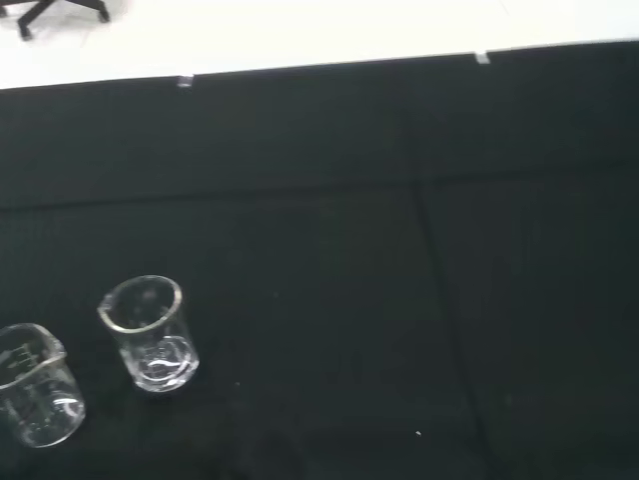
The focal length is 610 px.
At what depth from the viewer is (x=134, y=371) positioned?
56.2 cm

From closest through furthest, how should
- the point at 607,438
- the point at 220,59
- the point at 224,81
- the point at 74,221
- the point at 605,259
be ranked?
the point at 607,438, the point at 605,259, the point at 74,221, the point at 224,81, the point at 220,59

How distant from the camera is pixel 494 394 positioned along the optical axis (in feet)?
1.872

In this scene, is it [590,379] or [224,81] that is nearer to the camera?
[590,379]

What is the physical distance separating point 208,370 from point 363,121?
0.481 meters

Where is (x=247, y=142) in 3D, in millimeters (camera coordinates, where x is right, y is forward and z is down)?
(-111, 903, -145)

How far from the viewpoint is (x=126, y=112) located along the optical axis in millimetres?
980

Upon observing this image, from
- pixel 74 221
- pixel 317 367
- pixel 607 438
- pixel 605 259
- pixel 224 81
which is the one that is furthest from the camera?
pixel 224 81

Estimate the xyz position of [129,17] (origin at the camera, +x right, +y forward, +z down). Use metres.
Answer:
(-0.948, 3.025, -1.097)

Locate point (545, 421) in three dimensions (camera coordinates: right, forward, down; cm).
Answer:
(19.9, 54.8, 16.1)

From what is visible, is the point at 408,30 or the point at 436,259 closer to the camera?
the point at 436,259

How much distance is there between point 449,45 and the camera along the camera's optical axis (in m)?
2.625

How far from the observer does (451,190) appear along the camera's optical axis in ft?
2.613

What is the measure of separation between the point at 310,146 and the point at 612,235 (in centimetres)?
41.5

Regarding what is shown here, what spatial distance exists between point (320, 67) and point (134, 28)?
2.183m

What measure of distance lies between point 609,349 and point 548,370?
0.069m

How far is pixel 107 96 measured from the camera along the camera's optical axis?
1.021 metres

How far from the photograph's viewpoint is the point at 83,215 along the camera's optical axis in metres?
0.794

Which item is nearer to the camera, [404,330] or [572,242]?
[404,330]

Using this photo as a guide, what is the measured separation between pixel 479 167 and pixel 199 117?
437mm

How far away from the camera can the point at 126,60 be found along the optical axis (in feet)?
8.850

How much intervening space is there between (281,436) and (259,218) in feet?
1.002

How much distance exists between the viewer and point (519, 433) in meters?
0.541
